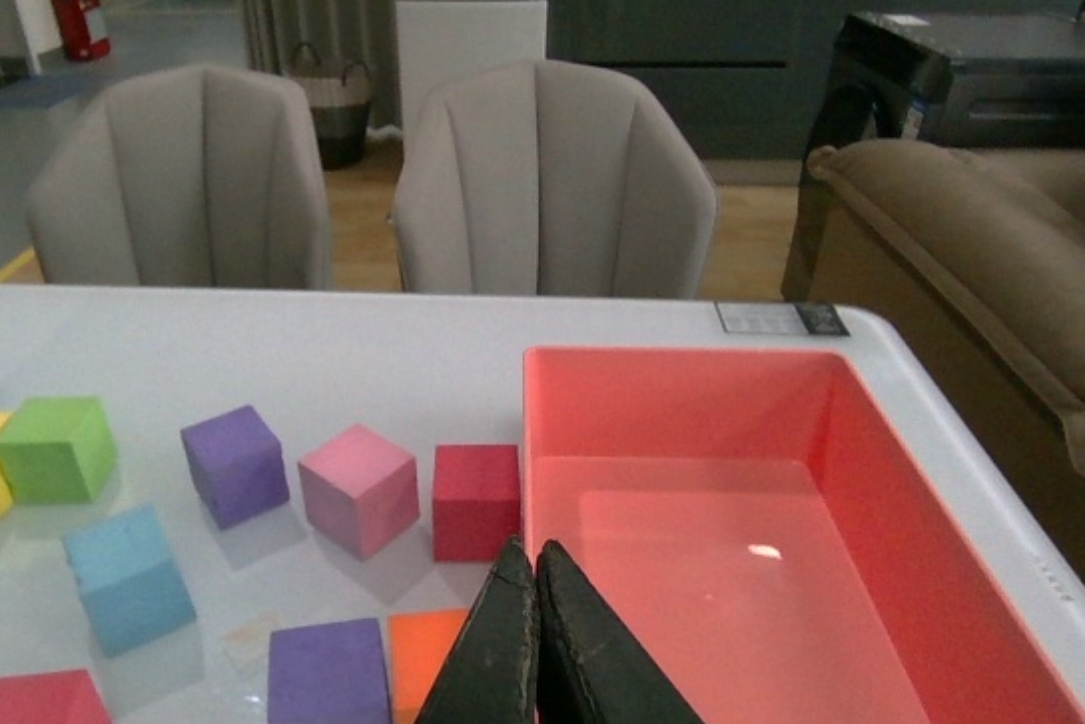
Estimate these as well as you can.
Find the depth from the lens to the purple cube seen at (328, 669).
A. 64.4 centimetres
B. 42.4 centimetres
B
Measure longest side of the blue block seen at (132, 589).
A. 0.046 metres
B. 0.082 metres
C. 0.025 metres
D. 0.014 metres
B
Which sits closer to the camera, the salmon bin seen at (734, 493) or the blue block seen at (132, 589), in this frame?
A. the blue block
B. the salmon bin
A
